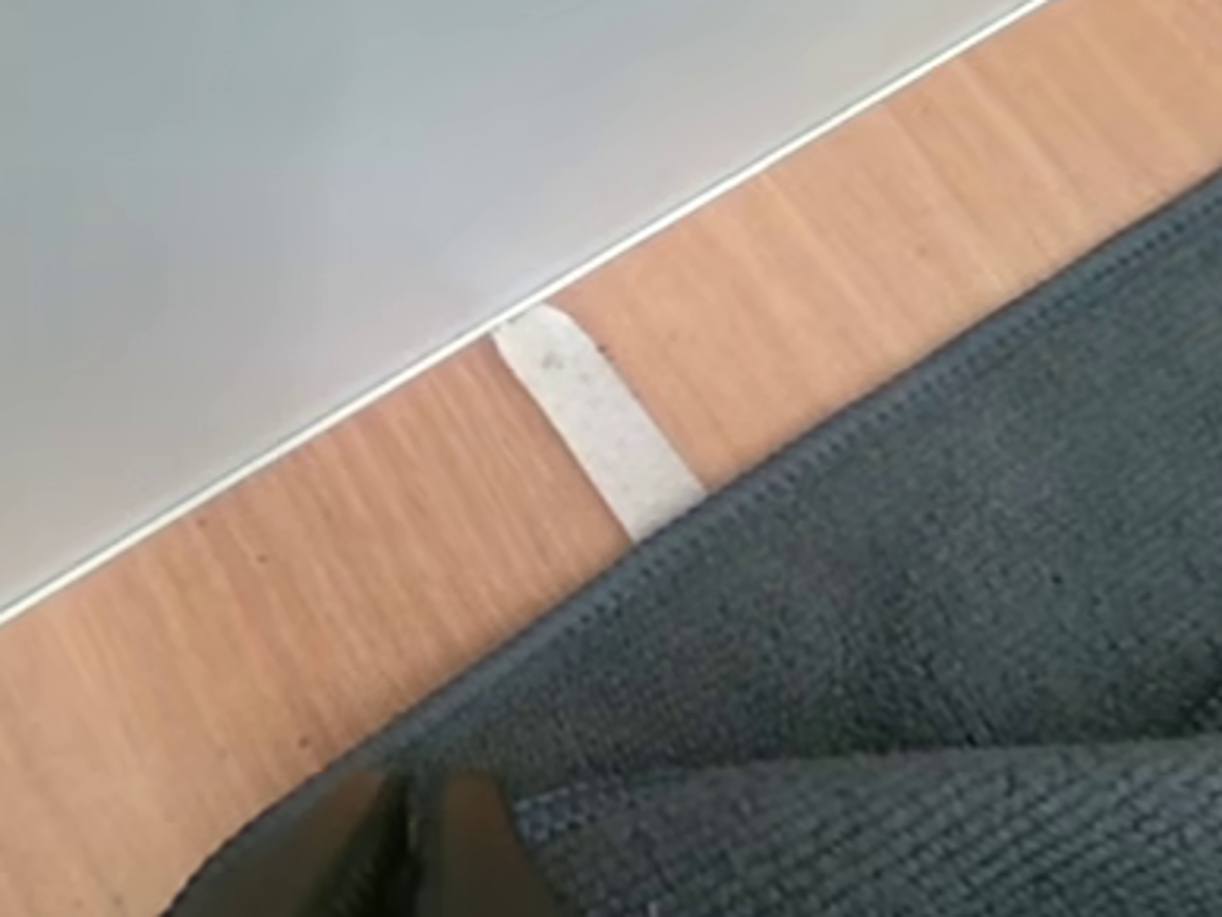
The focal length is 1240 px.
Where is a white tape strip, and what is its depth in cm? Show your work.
Position in the image: (568, 376)
Edge pixels: (523, 313), (671, 518)
Apparent span = sqrt((671 - 523)^2 + (518 - 313)^2) = 253 px
Actual span ≈ 3.2 cm
Distance = focal length * actual span / apparent span = 1240 * 3.2 / 253 = 15.7 cm
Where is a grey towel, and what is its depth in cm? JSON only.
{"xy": [1037, 773], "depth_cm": 13.5}
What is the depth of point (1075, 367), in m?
0.158
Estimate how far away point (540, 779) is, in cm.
14.1
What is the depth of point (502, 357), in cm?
15.6
